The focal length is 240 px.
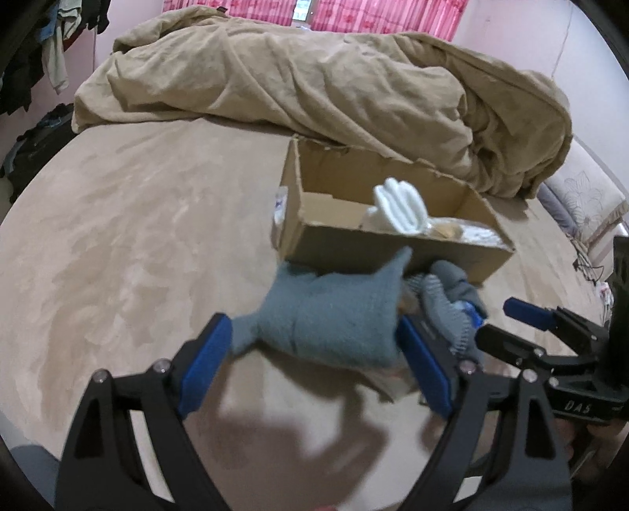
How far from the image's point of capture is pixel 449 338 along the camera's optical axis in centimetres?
14.6

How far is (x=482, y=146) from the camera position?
414 mm

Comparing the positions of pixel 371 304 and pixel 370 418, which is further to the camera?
pixel 370 418

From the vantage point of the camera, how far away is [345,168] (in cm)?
24.6

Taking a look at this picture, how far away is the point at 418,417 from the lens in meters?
0.147

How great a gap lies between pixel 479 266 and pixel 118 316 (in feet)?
1.091

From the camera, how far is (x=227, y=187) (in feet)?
0.815

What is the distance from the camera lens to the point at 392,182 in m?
0.176

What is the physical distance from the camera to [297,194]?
164 millimetres

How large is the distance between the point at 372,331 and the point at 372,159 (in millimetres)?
202

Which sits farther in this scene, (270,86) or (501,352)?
(270,86)

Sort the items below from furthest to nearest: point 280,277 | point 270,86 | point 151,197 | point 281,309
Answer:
point 270,86
point 151,197
point 280,277
point 281,309

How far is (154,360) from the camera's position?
126mm

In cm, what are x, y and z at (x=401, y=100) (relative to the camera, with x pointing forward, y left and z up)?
(32.0, -14.7, 25.6)

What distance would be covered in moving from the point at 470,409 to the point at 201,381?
0.093m

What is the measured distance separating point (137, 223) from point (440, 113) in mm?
458

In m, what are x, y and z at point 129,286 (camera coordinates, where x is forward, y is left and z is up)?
(0.149, 0.144, -0.025)

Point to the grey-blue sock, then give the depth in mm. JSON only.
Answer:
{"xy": [331, 318], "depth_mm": 110}
